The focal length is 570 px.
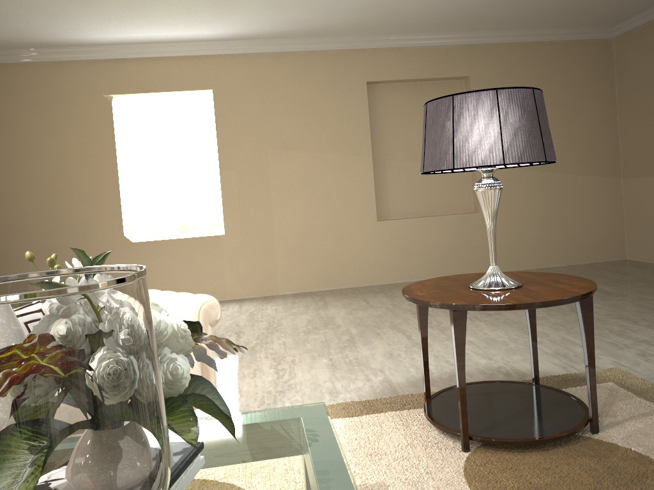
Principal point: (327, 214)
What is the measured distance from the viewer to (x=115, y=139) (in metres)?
5.09

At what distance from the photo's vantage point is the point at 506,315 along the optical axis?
3.75 m

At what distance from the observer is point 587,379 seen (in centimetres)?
190

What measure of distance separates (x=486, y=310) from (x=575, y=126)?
4.55 meters

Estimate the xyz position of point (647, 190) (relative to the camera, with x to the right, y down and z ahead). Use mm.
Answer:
(3061, -232, 5404)

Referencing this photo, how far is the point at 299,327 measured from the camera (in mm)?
3882

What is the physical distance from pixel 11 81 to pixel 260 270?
275 centimetres

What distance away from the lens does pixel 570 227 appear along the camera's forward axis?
224 inches

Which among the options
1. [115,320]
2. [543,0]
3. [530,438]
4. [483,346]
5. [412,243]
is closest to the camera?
[115,320]

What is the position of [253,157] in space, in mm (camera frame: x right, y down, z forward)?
(-678, -533, 5242)

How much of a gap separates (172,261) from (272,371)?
99.3 inches

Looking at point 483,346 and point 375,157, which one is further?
point 375,157

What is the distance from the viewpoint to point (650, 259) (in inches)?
214

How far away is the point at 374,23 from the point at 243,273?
254 cm

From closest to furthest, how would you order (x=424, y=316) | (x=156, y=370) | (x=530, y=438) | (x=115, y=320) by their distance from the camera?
1. (x=115, y=320)
2. (x=156, y=370)
3. (x=530, y=438)
4. (x=424, y=316)

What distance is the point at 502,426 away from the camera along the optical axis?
6.28 ft

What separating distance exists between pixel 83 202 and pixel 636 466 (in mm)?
4652

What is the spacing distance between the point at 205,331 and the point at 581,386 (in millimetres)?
1541

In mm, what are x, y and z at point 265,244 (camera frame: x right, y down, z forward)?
(-575, 280, 5273)

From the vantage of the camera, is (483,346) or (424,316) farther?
(483,346)

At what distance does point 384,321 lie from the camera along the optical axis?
3850 mm

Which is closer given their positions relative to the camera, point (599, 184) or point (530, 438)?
point (530, 438)

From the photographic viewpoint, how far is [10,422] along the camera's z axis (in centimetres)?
50
